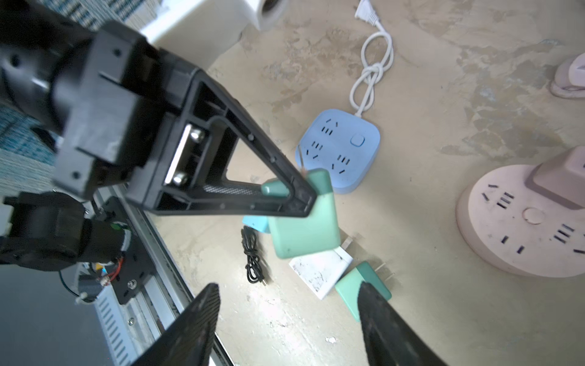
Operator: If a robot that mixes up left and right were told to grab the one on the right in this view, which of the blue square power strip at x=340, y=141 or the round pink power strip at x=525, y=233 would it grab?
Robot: the blue square power strip
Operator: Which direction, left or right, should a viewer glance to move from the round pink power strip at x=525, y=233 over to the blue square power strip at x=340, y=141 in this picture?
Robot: left
